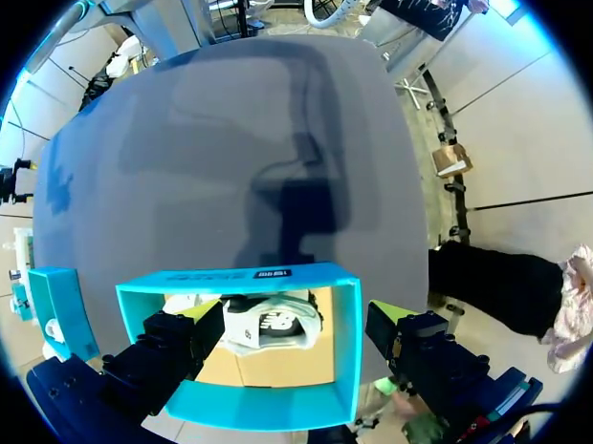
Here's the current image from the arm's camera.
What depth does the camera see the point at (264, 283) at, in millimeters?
246 millimeters
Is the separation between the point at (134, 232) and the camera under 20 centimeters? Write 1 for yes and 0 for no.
0
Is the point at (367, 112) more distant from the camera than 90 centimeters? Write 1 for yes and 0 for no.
0
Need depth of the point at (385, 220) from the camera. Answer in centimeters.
38.9 centimeters
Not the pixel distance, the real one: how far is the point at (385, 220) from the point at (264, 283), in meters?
0.279 meters
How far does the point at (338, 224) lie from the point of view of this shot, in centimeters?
38.3 centimeters
